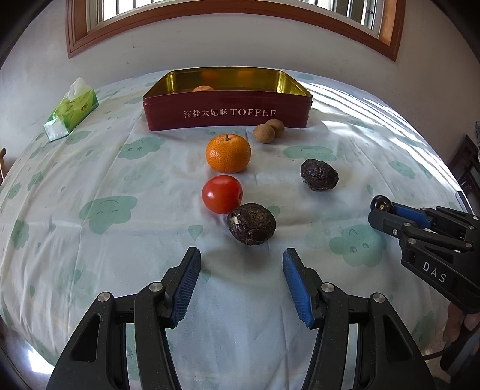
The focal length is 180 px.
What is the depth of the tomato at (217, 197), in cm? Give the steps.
Physical size ≈ 3.1 cm
Opposite edges: (206, 206), (238, 181)
Size in the image = √((238 - 206)² + (206 - 181)²) = 41 px
Distance from the camera = focal length × physical size / size in the image = 180 × 3.1 / 41 = 13.6 cm
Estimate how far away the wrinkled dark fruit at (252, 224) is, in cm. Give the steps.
Physical size ≈ 3.1 cm
Opposite edges: (237, 207), (266, 241)
Size in the image = √((266 - 237)² + (241 - 207)²) = 45 px
Distance from the camera = focal length × physical size / size in the image = 180 × 3.1 / 45 = 12.4 cm
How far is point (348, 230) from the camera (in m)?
0.145
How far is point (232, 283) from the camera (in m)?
0.115
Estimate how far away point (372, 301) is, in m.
0.059
